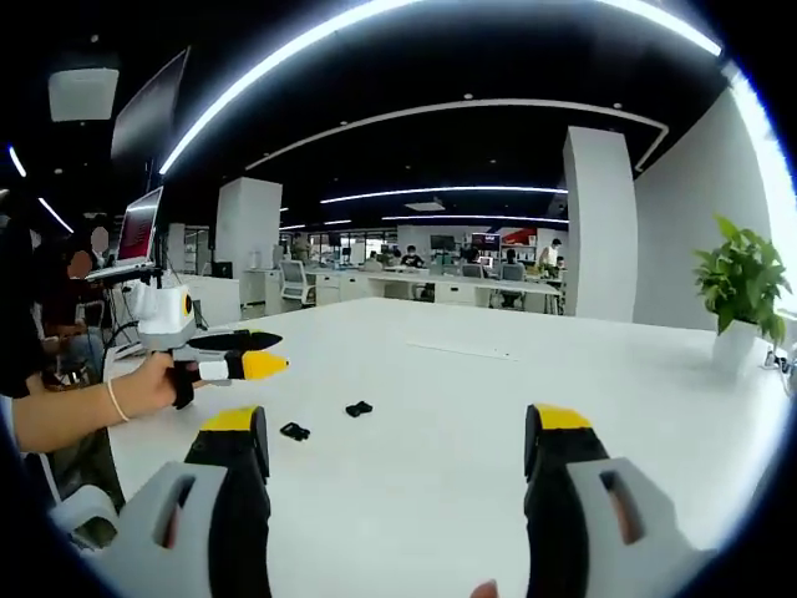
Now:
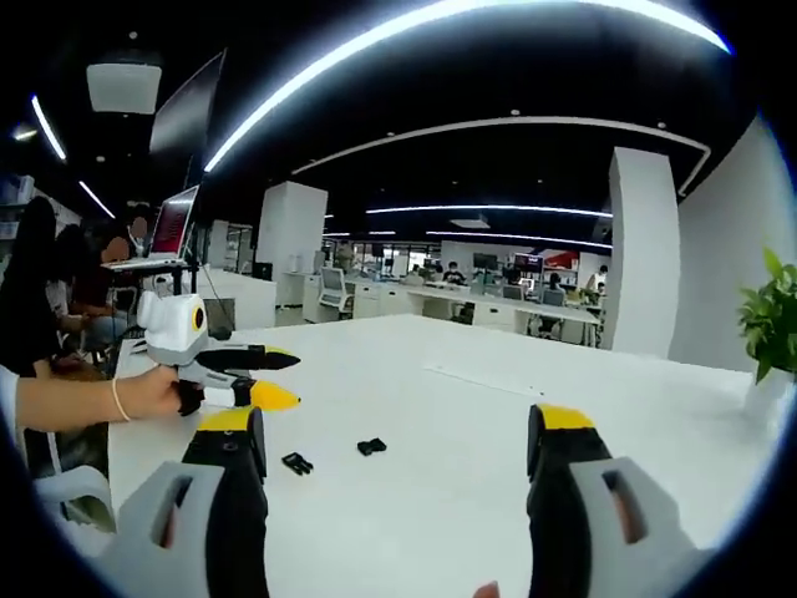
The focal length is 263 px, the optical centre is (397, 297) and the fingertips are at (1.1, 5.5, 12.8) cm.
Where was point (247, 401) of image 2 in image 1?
[239, 372]
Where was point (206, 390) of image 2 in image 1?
[200, 366]
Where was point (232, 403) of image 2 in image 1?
[225, 374]
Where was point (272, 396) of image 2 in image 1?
[262, 363]
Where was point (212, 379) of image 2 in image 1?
[205, 355]
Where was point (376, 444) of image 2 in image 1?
[363, 407]
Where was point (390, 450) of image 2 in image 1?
[376, 413]
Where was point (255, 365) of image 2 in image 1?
[242, 347]
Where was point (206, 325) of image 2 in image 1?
[195, 315]
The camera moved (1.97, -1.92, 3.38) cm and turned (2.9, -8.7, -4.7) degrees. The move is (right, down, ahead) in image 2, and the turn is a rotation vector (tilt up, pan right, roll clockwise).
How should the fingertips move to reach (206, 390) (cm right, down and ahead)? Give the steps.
In image 1: (200, 366)
Lens distortion: too large to triangulate
Estimated depth: about 20.7 cm
Right of the camera: about -20.0 cm
Down from the camera: about 9.8 cm
Offset = (right, down, depth) - fingertips = (-20.0, 9.8, 20.7) - (1.1, 5.5, 12.8) = (-21.1, 4.3, 7.9) cm
Is that point where the fingertips would close? no
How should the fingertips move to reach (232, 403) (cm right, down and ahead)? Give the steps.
In image 1: (225, 374)
Lens distortion: too large to triangulate
Estimated depth: about 21.1 cm
Right of the camera: about -16.7 cm
Down from the camera: about 10.7 cm
Offset = (right, down, depth) - fingertips = (-16.7, 10.7, 21.1) - (1.1, 5.5, 12.8) = (-17.8, 5.2, 8.3) cm
Is that point where the fingertips would close? no
